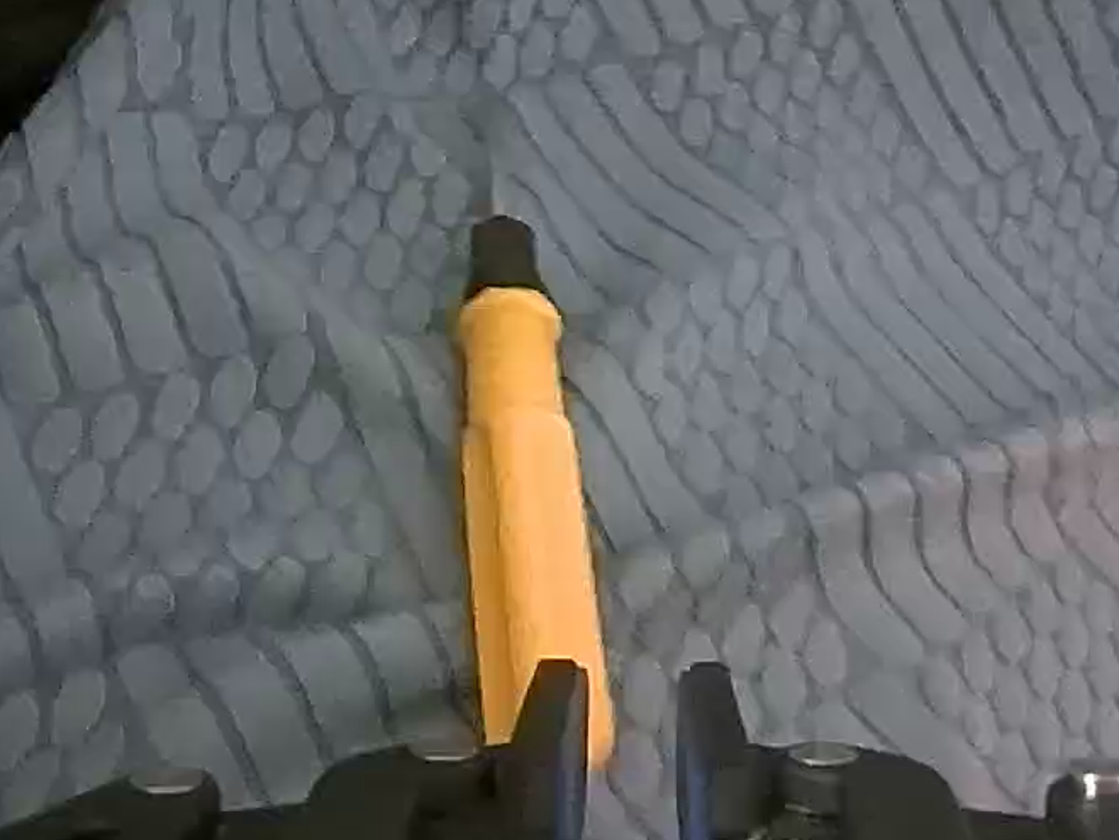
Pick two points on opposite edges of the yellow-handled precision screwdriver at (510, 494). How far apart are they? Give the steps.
Physical size ≈ 1.8 cm
Edges: (465, 499), (580, 487)
Size in the image = √((580 − 465)² + (499 − 487)²) = 116 px
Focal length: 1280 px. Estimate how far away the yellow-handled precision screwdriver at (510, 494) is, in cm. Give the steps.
Distance from the camera = focal length × physical size / size in the image = 1280 × 1.8 / 116 = 19.9 cm
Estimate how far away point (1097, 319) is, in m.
0.32
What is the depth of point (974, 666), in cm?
24.4
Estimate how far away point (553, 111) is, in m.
0.28
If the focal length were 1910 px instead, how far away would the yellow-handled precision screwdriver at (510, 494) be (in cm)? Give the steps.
Distance from the camera = focal length × physical size / size in the image = 1910 × 1.8 / 116 = 29.6 cm
